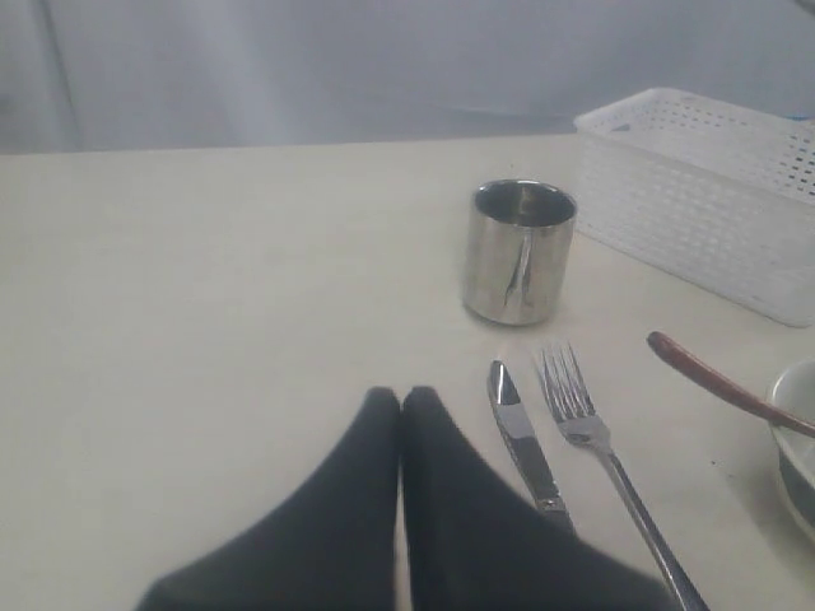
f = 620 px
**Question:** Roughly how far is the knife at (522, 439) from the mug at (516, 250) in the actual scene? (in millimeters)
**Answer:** 118 mm.

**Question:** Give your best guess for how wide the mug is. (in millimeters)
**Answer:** 65 mm.

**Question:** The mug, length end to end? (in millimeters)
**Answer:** 105 mm.

